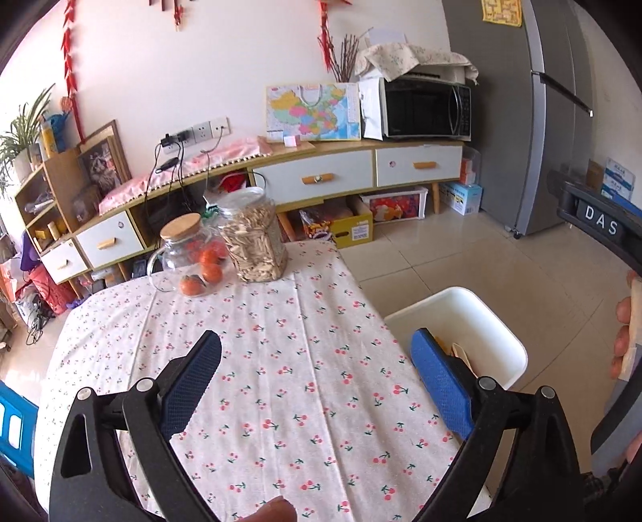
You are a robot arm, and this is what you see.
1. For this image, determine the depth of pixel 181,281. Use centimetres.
About 40.6 centimetres.
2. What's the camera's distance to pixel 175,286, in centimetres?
About 41.3 centimetres.
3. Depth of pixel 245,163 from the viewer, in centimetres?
About 82.0 centimetres.
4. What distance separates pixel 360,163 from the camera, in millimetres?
About 909 millimetres.
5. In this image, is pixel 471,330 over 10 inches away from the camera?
Yes.
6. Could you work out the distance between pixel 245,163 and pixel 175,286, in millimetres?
About 578 millimetres.
